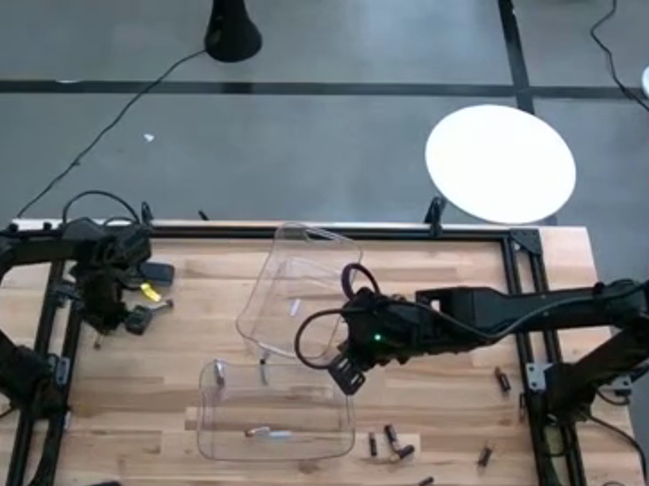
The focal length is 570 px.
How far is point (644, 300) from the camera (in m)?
0.644
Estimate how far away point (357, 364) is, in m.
0.808
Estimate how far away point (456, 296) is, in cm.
70.2
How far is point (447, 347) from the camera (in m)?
0.697
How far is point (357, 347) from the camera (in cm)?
82.9
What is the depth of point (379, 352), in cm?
81.2
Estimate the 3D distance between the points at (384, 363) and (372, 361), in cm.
2.0
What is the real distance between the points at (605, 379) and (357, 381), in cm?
36.6
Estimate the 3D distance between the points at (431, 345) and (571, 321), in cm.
16.2
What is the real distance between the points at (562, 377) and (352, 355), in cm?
35.5
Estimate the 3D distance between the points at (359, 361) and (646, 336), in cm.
35.3
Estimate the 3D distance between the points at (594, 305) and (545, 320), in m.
0.054
